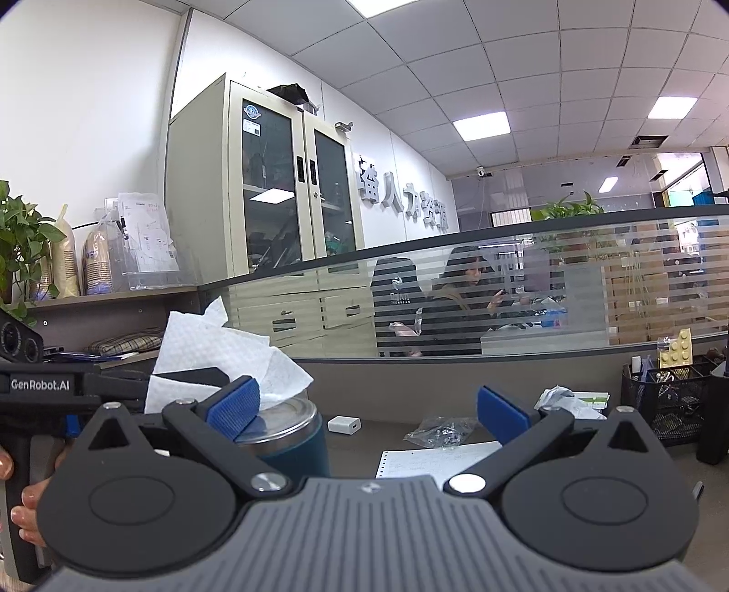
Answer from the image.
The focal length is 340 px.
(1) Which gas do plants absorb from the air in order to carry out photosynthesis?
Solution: Plants absorb carbon dioxide for photosynthesis.
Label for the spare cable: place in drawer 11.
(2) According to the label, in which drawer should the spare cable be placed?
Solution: Drawer 11.
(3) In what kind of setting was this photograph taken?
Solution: The photograph was taken indoors, in what appears to be an office.
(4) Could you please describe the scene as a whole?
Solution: The view looks across a desk holding a blue cylindrical object with a metallic rim, a sheet of white paper, crumpled plastic and a black mesh basket. Behind the desk is a partition with a striped glass panel, beyond which people are partly visible. A tall cabinet with glass doors stands on the left beneath a tiled ceiling with light panels.
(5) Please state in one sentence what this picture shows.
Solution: The picture shows a dark gripper with blue pads in front of a desk, with a white tissue or cloth resting over a blue cylindrical object beside it.
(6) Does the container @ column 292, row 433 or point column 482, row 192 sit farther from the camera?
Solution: point column 482, row 192
